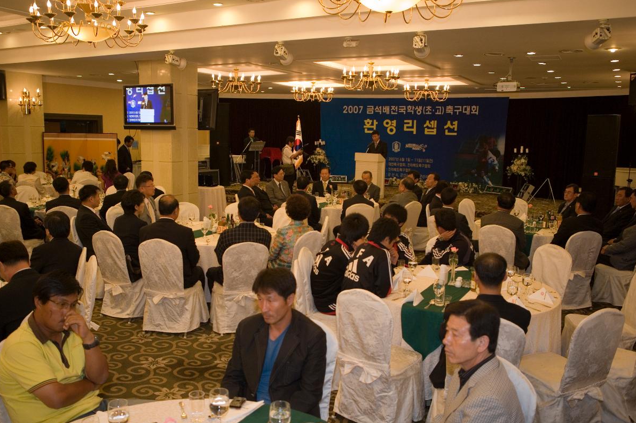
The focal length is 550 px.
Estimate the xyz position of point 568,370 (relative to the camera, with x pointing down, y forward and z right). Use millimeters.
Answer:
(988, 3389, 1555)

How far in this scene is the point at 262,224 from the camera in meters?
7.55

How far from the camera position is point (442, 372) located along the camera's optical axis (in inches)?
136

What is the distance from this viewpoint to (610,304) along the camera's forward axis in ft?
22.2

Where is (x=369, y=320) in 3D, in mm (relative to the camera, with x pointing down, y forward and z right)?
(698, 3492, 332)

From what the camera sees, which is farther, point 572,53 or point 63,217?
point 572,53

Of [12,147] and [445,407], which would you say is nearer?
[445,407]

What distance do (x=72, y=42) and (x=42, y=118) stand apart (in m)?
5.27

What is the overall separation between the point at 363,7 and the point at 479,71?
525 cm

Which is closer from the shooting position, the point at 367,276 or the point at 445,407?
the point at 445,407

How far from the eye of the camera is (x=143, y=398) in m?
4.09

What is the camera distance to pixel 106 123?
17.4 metres

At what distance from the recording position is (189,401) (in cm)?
231

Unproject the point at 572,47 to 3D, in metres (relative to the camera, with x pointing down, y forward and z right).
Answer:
(-2.36, 7.91, 3.67)

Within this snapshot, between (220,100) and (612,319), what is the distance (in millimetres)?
19581

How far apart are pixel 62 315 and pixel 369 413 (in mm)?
2114

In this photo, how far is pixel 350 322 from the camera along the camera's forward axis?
11.9 ft

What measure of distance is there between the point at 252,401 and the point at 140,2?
275 inches

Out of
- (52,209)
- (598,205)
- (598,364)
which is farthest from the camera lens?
(598,205)

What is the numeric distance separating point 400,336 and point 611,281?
12.7 ft

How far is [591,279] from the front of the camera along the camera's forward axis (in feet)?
22.6

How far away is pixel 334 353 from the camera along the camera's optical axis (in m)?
2.89

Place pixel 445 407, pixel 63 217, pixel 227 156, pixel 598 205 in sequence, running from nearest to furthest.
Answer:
pixel 445 407
pixel 63 217
pixel 598 205
pixel 227 156
